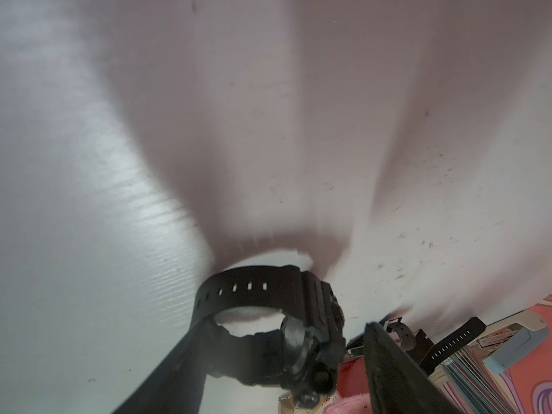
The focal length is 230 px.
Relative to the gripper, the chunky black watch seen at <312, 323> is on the right.
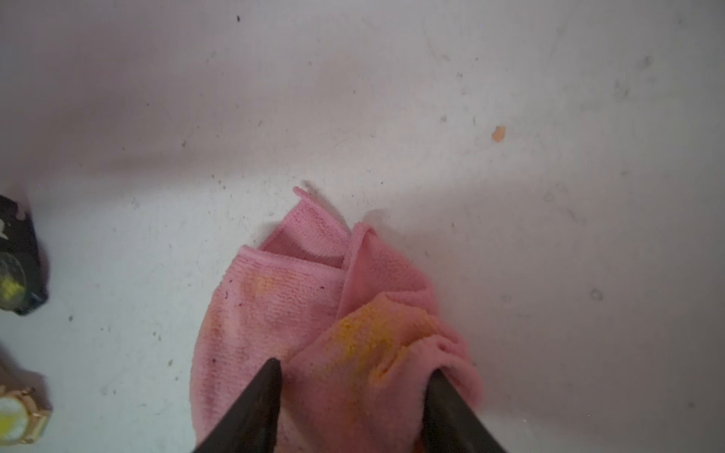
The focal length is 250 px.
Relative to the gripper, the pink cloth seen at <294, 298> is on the left.
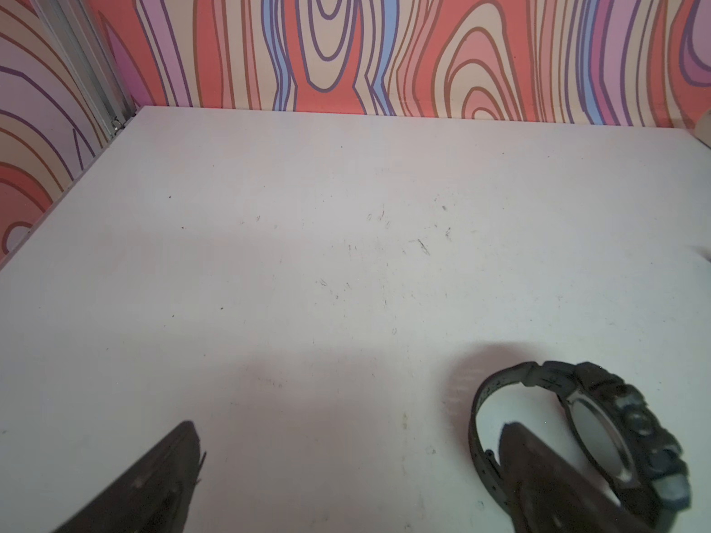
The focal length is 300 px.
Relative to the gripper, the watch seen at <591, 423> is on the right.
